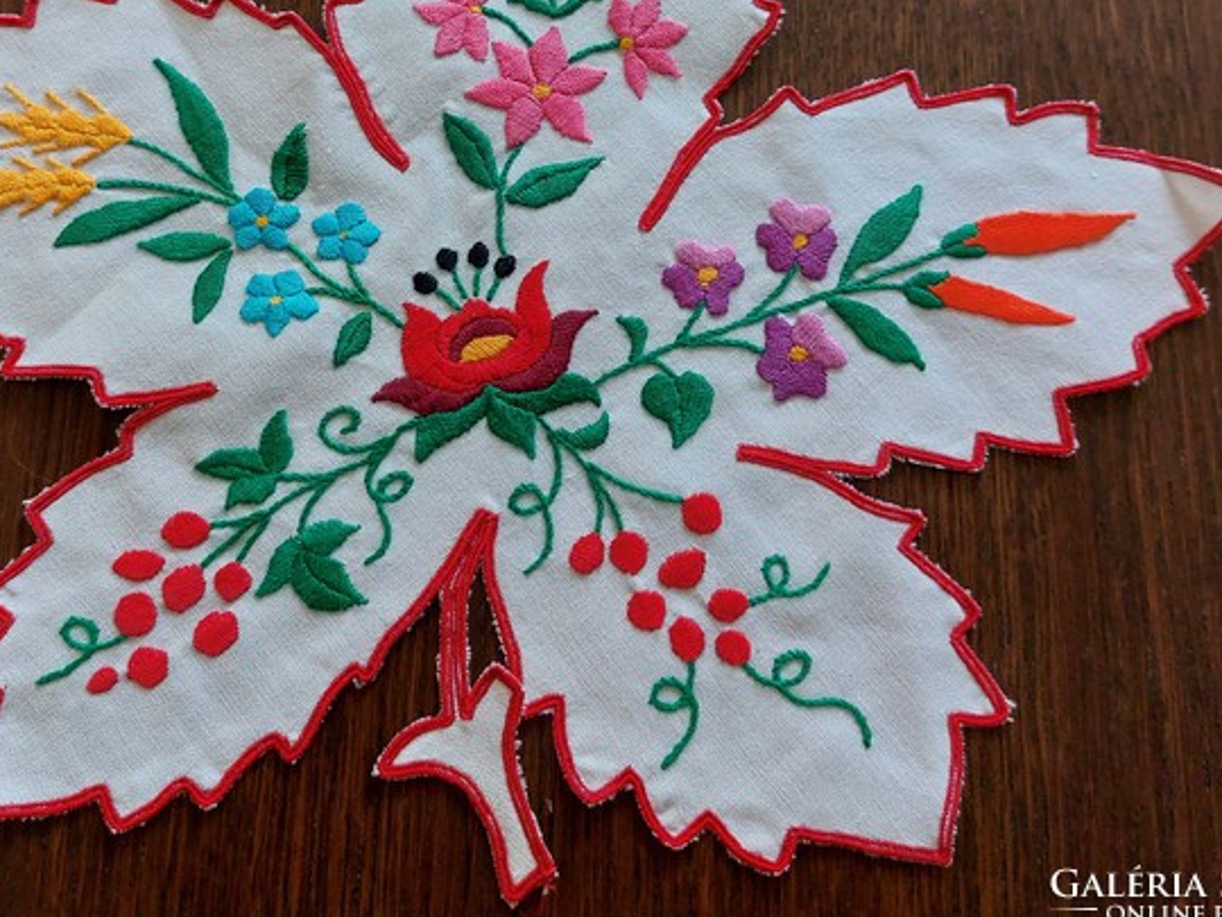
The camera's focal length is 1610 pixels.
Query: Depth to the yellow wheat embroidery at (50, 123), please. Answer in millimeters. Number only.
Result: 346
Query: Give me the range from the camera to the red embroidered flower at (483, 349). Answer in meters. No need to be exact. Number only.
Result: 0.34
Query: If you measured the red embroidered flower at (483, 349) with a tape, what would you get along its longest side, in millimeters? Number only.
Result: 48
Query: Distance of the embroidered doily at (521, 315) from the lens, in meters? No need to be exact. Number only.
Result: 0.34
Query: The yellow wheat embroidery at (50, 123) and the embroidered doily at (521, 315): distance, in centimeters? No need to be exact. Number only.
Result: 11
